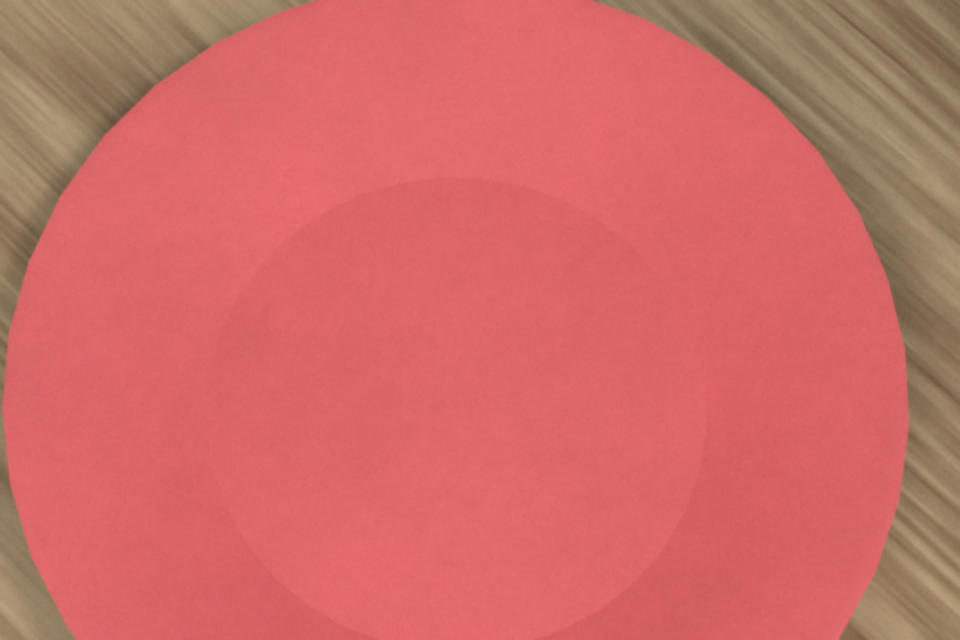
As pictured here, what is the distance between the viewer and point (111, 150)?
1.875 feet

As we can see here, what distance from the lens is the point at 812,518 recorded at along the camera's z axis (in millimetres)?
550

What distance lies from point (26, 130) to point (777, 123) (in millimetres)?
185

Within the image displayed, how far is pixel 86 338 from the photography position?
0.561 meters

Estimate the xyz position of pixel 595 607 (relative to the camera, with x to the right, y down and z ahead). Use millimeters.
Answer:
(27, 66, 554)

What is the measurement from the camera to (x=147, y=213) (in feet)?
1.882

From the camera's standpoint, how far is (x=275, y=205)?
58.5 centimetres

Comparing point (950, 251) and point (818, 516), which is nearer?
point (818, 516)

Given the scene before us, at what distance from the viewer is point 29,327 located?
556 millimetres

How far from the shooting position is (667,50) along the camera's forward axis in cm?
58.5

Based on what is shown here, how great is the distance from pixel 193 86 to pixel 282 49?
0.024 m

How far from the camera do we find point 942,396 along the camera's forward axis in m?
0.579

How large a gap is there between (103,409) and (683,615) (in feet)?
0.464

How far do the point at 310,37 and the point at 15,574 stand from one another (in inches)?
5.76

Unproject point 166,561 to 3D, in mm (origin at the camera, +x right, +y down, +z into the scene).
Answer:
(-71, 55, 548)

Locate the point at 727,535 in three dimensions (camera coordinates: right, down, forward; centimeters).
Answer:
(5.7, 5.0, 55.6)

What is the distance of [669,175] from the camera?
585 millimetres

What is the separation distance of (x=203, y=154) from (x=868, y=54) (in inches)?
6.69

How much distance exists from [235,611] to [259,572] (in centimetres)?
1.2
